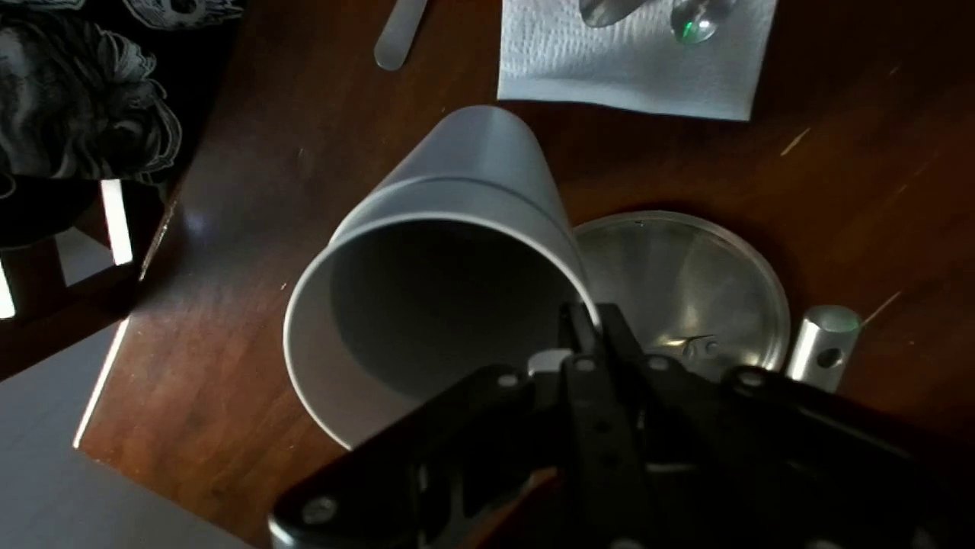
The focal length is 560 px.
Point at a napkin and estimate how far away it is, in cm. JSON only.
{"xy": [621, 65], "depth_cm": 31.3}
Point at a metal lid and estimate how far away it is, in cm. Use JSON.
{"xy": [688, 280], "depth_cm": 36.9}
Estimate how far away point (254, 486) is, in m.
0.543
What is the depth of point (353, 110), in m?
0.353
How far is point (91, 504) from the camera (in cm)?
102.2
